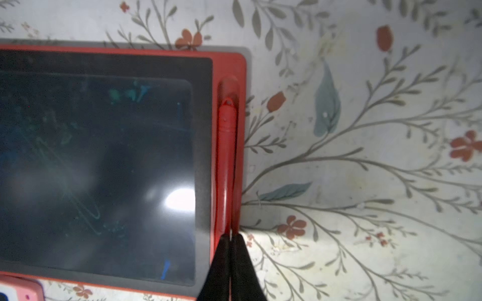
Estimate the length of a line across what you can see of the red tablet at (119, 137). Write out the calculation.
Physical span ≈ 14.4 cm
Edge pixels: (114, 287), (123, 49)
Apparent span = √((123 − 114)² + (287 − 49)²) = 238 px
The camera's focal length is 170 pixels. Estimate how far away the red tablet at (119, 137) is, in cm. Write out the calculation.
Distance = focal length × physical span ÷ apparent span = 170 × 14.4 ÷ 238 = 10.3 cm
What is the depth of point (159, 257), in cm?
10.9
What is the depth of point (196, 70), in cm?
7.9
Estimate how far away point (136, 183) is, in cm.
9.6
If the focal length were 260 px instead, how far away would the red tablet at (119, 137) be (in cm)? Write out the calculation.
Distance = focal length × physical span ÷ apparent span = 260 × 14.4 ÷ 238 = 15.7 cm
